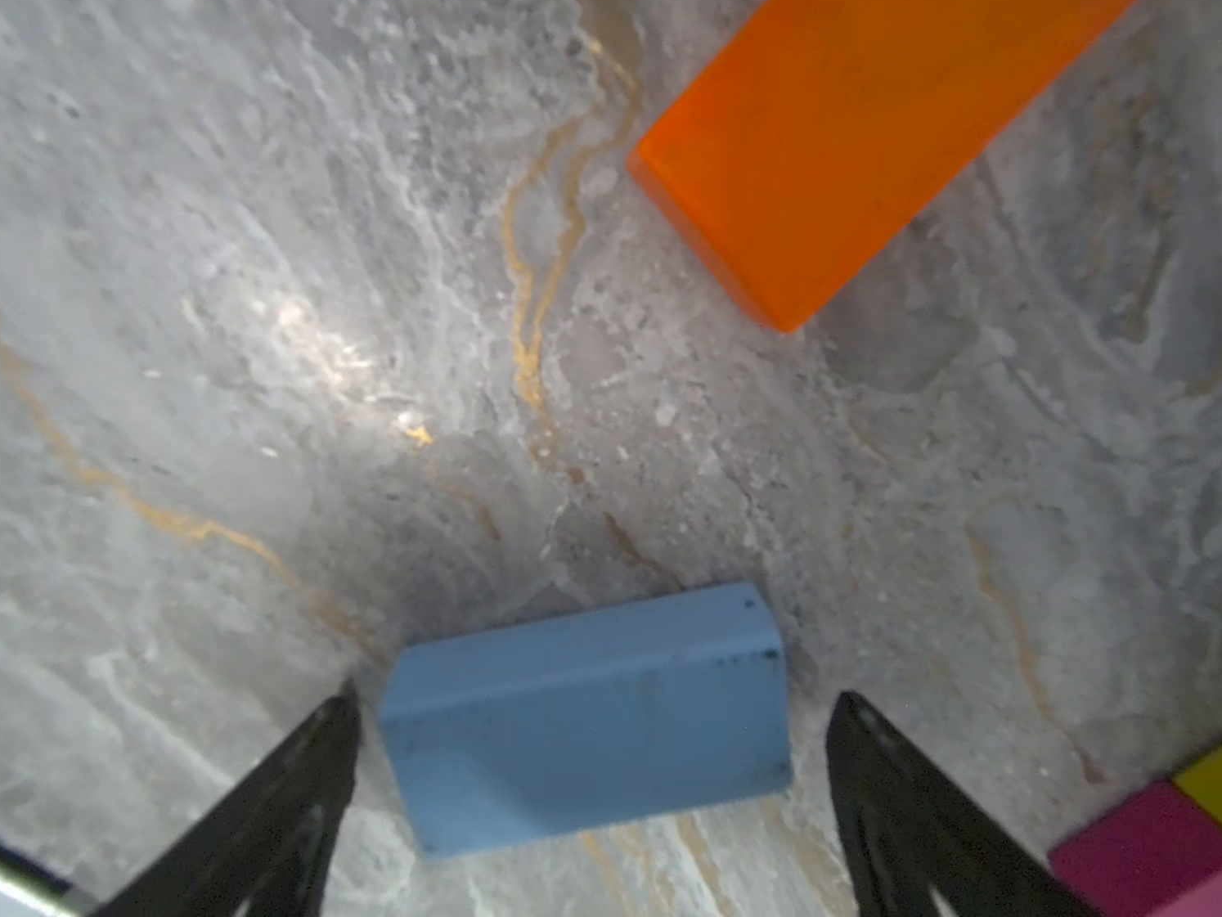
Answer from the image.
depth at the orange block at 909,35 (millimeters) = 61
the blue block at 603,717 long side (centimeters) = 6
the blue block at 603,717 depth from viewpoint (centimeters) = 8
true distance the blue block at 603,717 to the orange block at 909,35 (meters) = 0.09
